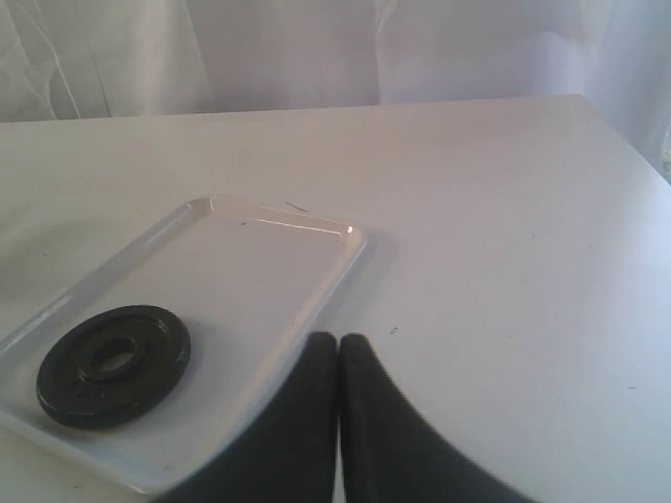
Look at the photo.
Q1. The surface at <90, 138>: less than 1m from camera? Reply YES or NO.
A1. YES

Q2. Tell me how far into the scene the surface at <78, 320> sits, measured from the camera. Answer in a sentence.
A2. The surface at <78, 320> sits about 0.387m away.

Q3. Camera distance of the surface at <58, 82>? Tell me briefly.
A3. Roughly 0.728m.

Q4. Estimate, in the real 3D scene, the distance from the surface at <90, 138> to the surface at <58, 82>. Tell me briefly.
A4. About 0.131m.

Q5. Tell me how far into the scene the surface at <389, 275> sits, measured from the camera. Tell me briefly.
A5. Depth: 0.400m.

